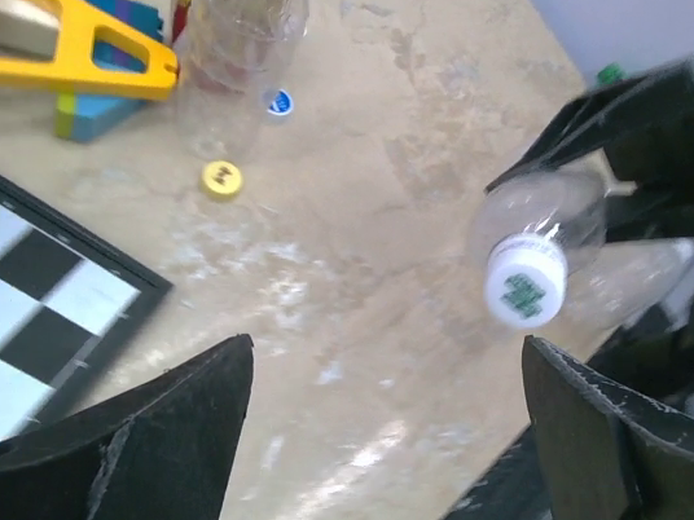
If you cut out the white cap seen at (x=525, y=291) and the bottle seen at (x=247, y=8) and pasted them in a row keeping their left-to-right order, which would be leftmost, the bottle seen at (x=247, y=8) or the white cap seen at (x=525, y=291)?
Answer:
the bottle
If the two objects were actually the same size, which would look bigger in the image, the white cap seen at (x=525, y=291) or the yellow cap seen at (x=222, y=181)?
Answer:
the white cap
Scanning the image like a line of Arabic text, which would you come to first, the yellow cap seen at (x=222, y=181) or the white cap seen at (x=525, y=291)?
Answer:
the white cap
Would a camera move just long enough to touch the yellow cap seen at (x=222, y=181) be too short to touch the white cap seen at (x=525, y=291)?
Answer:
no
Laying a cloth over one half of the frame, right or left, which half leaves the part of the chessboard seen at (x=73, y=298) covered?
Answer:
left
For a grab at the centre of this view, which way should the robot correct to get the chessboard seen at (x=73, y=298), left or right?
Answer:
left
